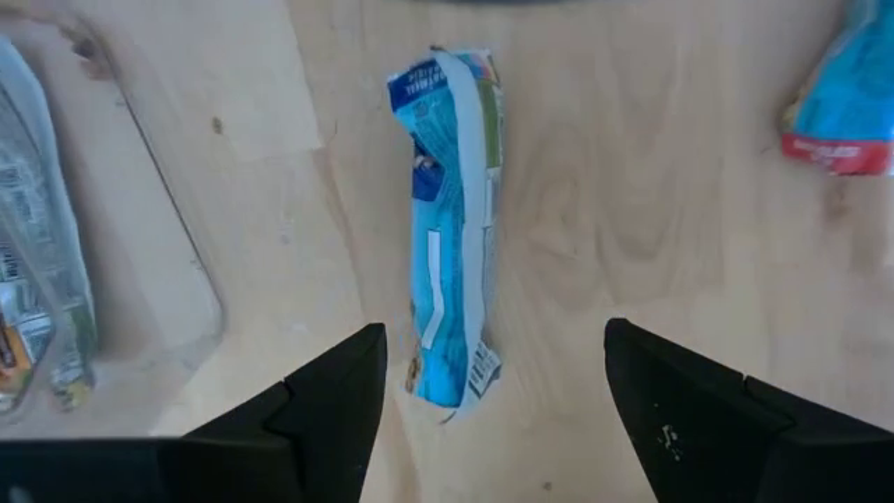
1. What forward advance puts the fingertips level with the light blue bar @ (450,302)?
roughly 45 millimeters
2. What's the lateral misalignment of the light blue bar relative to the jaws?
10 millimeters left
